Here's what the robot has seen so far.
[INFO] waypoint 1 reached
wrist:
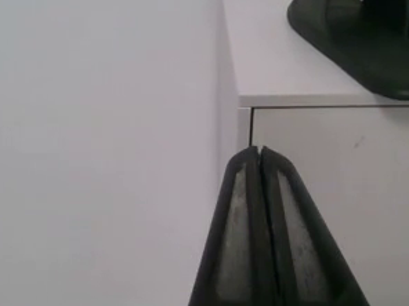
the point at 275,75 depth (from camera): 32 centimetres
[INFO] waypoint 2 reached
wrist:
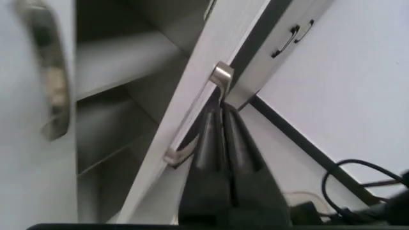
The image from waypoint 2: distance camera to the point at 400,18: 86 centimetres
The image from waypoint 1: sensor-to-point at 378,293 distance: 44 centimetres
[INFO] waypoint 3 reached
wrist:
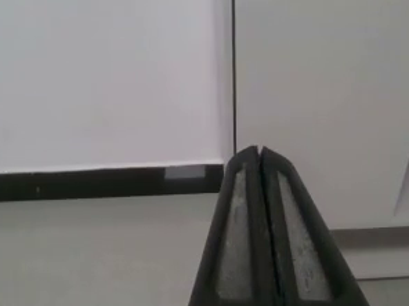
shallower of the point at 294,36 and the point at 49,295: the point at 294,36
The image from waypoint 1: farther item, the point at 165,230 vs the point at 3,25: the point at 165,230
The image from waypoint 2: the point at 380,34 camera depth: 91 centimetres
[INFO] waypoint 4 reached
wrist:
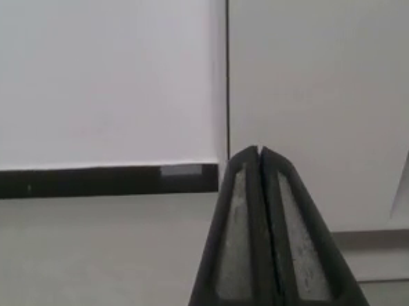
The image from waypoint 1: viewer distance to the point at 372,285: 43 centimetres
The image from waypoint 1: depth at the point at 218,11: 54 centimetres
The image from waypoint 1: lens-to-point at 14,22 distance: 55 centimetres
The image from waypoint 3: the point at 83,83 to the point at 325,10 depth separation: 31 centimetres
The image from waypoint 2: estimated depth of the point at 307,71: 111 centimetres
